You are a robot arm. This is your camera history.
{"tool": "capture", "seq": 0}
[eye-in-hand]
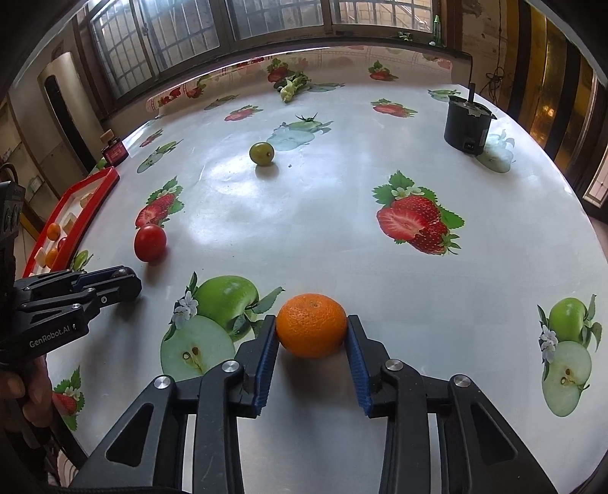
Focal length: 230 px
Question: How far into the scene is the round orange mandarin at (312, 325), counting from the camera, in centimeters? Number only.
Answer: 10.3

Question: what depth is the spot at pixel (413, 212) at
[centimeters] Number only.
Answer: 17.2

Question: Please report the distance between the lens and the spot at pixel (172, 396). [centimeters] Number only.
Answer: 5.9

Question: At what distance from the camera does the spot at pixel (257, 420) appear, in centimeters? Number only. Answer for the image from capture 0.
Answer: 10.4

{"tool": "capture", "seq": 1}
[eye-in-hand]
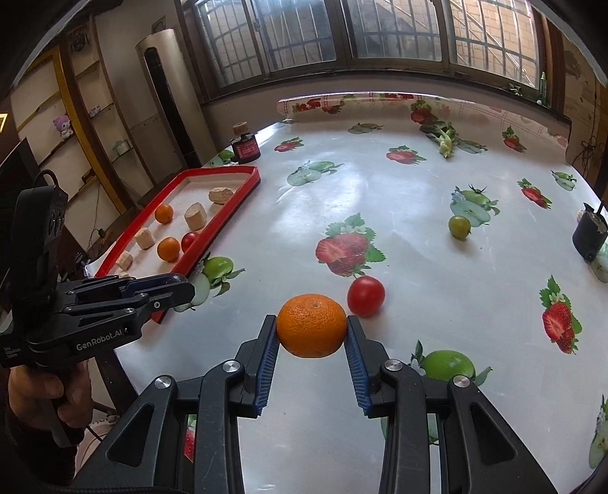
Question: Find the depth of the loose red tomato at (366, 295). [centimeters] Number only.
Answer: 18.2

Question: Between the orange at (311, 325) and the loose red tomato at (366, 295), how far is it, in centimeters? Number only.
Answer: 9.0

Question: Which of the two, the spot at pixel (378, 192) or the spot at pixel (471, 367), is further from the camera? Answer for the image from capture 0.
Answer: spot at pixel (378, 192)

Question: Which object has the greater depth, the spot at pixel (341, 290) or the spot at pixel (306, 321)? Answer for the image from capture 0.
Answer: spot at pixel (341, 290)

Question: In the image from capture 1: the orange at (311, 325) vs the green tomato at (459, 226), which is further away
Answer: green tomato

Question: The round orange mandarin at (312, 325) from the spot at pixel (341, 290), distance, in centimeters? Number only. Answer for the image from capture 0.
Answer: 4.6

